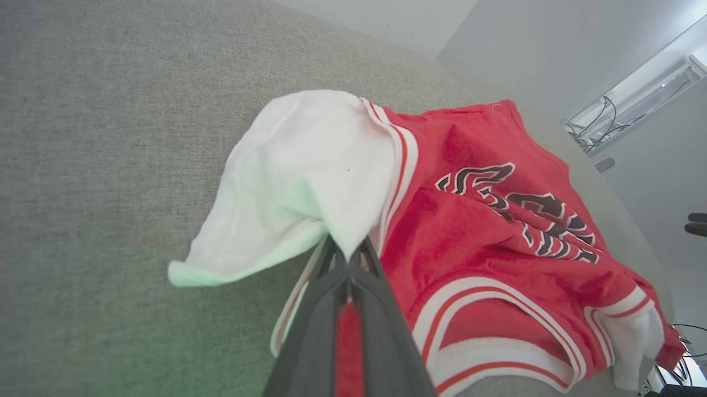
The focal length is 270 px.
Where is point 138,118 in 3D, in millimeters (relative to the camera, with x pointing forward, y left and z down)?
(131, 108, -46)

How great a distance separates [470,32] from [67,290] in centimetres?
85.5

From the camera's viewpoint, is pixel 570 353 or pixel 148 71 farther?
pixel 570 353

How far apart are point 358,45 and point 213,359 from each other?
0.29 meters

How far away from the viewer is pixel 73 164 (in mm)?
109

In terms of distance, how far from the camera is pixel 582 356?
0.19 metres

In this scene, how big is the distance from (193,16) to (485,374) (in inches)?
12.22

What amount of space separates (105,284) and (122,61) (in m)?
0.12

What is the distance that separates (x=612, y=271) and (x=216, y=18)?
0.36 m

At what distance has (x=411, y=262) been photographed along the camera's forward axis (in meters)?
0.15

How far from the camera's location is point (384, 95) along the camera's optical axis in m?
0.24

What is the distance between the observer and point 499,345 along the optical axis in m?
0.17

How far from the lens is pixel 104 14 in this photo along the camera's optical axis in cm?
15.5

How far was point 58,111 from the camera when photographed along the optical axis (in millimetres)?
116

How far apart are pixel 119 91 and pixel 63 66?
0.096 feet

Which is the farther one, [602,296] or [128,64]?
[602,296]

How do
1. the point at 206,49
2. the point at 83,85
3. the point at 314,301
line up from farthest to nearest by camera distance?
the point at 206,49
the point at 83,85
the point at 314,301

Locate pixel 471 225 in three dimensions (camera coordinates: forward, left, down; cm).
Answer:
(16.7, -7.3, 1.0)

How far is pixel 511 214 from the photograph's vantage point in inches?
8.11

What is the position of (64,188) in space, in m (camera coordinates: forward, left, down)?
(0.104, 0.118, -0.009)

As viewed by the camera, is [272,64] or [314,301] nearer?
[314,301]

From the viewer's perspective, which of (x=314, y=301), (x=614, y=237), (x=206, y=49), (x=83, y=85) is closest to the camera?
(x=314, y=301)

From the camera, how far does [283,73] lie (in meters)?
0.20
